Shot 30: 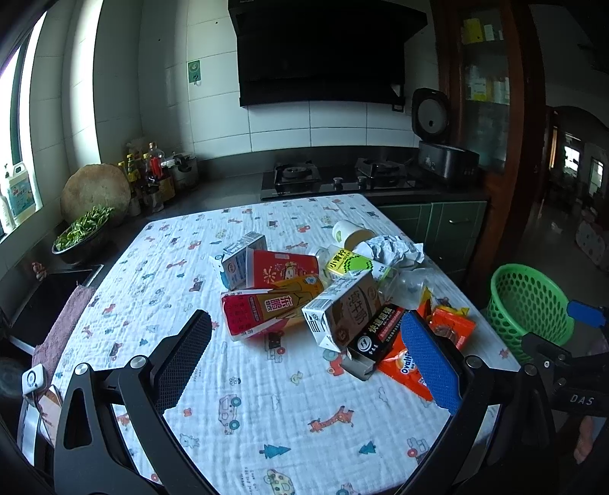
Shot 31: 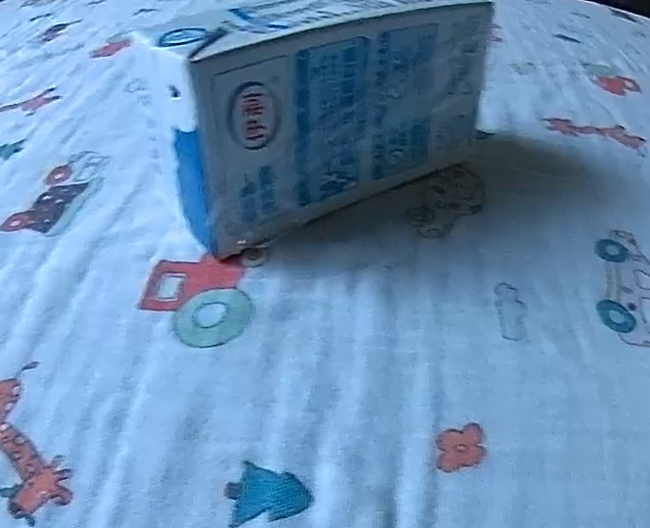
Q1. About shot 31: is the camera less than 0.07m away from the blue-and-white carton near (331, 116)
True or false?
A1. false

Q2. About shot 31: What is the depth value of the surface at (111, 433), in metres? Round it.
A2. 0.13

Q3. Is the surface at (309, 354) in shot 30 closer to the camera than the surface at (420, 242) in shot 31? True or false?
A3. false

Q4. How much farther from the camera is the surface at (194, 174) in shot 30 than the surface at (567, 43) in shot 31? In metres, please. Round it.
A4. 0.70

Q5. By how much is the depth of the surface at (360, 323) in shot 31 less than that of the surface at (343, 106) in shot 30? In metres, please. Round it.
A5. 0.96

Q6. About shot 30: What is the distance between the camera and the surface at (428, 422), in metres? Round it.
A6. 0.18

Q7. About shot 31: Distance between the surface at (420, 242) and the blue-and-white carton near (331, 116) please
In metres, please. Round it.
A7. 0.05

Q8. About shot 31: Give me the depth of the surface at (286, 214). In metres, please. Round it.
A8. 0.18

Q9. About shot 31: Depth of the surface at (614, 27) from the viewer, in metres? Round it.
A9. 0.42

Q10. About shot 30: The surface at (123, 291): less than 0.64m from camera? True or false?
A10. true

